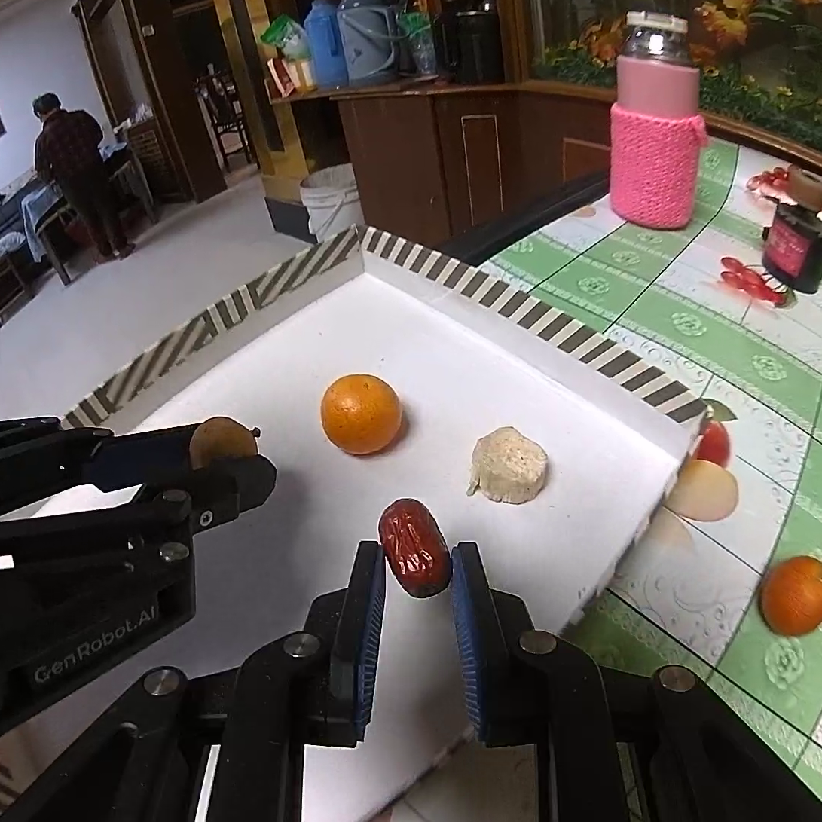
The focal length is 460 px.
Considering the gripper fingers open to 6 centimetres, is the orange at column 362, row 409 narrow enough to fit between them? Answer yes or no.
yes

To get the orange at column 362, row 409 to the red date at column 420, row 562, which way does it have to go in the frame: down or up?
down

does moving the white tray at column 470, row 365 to the red date at column 420, row 562 mean bringing it closer to the camera or farther from the camera?
closer

Vertically in the frame, which direction is the white tray at column 470, row 365 from the red date at column 420, row 562: down or up?
up

In terms of distance from the camera, is the red date at column 420, row 562 closer or farther than the orange at column 362, row 409?
closer

